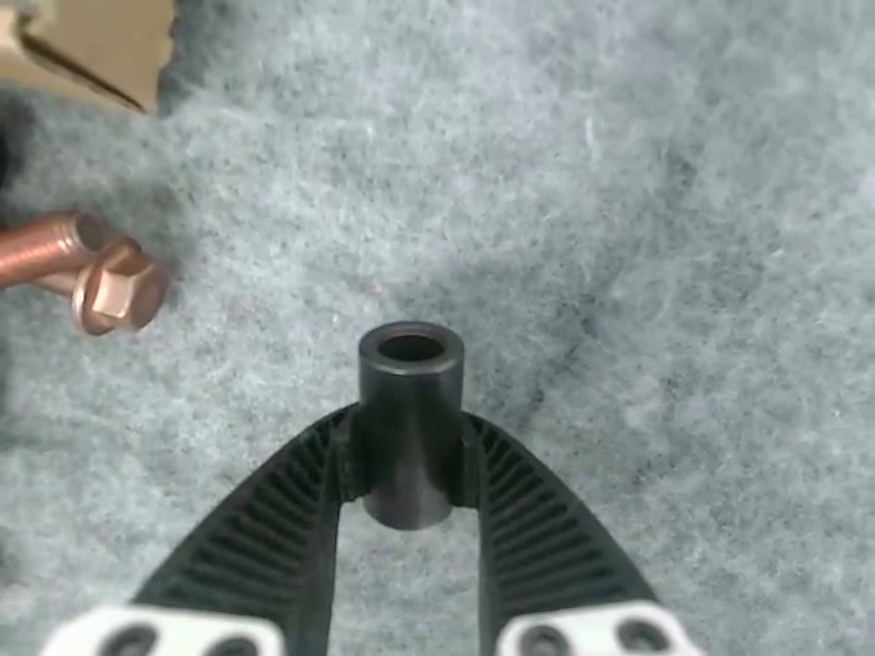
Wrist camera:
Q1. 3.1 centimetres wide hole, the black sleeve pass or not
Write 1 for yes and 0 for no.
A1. 1

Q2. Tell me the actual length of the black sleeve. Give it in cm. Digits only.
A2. 4.1

